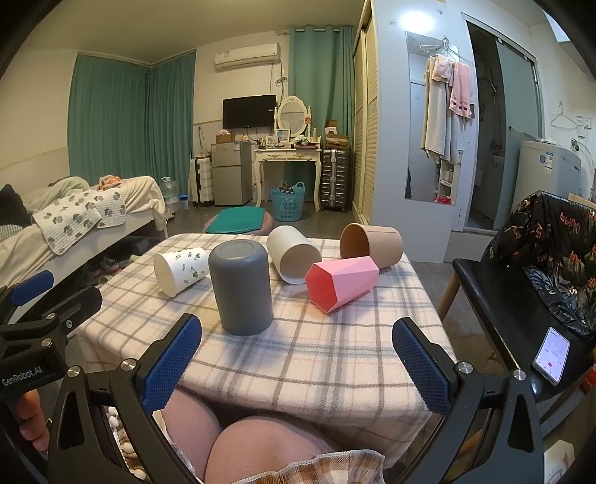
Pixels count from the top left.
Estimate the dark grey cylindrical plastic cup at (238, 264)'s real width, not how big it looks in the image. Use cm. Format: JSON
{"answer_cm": 6.5}

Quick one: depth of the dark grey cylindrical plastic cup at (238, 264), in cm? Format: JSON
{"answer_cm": 22.8}

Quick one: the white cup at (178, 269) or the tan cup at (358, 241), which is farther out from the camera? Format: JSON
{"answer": "tan cup"}

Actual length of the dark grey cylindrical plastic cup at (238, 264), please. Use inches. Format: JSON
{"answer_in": 4.6}

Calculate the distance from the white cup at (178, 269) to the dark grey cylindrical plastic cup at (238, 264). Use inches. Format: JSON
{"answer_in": 5.6}

